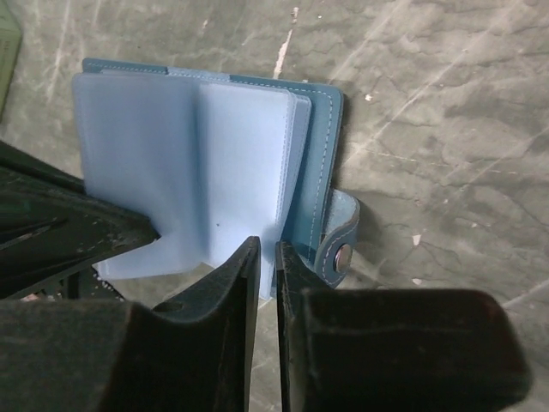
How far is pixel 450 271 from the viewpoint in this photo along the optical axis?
12.8 centimetres

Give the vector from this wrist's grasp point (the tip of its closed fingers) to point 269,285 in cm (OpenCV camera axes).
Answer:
(-0.2, 2.3, 1.7)

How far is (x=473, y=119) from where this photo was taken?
0.113m

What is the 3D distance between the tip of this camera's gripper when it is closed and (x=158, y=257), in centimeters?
6.2

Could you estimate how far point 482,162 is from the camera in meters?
0.114

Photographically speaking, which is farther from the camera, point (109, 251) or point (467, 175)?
point (109, 251)

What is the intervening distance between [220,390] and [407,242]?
0.313ft

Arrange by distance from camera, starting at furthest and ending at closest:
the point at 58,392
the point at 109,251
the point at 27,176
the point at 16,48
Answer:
the point at 16,48 → the point at 109,251 → the point at 27,176 → the point at 58,392

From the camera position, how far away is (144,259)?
0.166 m

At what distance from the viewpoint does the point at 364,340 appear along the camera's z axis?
3.2 centimetres

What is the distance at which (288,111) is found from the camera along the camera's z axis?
135 mm

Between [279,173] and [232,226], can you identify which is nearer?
[279,173]

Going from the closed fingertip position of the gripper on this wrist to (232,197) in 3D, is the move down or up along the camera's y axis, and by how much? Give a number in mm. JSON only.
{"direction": "up", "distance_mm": 20}

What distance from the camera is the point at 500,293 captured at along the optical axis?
4.74 inches

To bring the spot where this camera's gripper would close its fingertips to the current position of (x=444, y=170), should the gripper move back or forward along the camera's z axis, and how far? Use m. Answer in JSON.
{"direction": "back", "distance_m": 0.028}

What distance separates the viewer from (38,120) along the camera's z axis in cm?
27.9

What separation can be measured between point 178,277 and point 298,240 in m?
0.107

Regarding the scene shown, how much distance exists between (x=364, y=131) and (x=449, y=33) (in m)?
0.043

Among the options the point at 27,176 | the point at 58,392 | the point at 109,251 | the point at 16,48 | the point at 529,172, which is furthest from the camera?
the point at 16,48

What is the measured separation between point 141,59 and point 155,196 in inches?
3.58

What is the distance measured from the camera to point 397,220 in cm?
13.5

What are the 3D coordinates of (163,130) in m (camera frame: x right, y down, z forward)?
(-0.052, -0.032, 0.148)

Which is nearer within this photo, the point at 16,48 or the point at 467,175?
the point at 467,175

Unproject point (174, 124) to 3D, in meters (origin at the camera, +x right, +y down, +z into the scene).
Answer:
(-0.047, -0.035, 0.150)

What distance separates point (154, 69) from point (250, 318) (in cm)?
15.1

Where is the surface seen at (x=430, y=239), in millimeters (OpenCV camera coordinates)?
(58, 14, 129)

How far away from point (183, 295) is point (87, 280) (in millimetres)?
254
